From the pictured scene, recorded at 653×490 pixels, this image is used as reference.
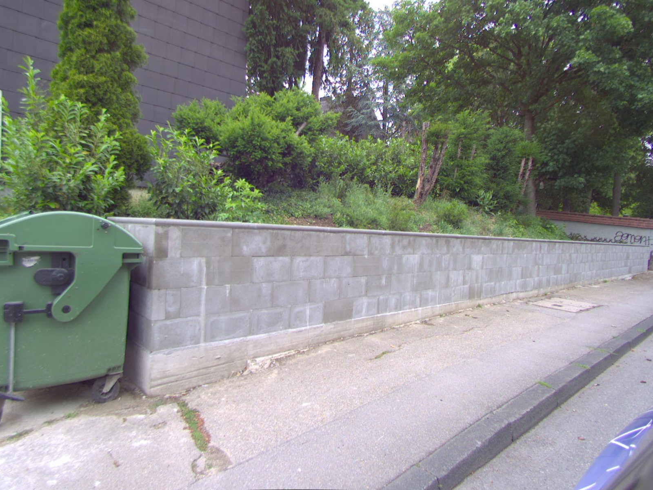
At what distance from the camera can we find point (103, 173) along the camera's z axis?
439cm

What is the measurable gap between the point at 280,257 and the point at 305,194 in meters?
3.81

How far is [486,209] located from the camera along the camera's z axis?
1340cm

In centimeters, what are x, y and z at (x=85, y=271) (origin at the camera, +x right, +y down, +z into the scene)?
(-171, 18, 277)

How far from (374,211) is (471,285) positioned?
211 cm

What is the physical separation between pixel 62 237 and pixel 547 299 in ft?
28.1

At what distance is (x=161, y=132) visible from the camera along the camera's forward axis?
490cm

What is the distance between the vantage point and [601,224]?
2110 centimetres

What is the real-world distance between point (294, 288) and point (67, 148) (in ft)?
9.50

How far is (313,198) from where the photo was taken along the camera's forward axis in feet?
25.0

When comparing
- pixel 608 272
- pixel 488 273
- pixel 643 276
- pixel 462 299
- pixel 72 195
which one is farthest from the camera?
pixel 643 276

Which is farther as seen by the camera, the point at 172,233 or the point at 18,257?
the point at 172,233

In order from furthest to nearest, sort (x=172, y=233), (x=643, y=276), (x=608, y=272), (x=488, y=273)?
(x=643, y=276), (x=608, y=272), (x=488, y=273), (x=172, y=233)

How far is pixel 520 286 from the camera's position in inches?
334

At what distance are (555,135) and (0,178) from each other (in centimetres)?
1897

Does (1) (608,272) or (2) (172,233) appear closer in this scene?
(2) (172,233)

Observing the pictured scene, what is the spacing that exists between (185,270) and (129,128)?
2.43 meters

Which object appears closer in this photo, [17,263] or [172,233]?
[17,263]

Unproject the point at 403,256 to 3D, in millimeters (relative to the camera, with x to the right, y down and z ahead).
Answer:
(1036, 154, 5633)

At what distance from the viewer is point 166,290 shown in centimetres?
330

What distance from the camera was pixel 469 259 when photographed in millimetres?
6999

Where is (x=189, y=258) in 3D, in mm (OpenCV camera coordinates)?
(-1177, 111, 3416)

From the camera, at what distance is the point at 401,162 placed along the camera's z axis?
474 inches
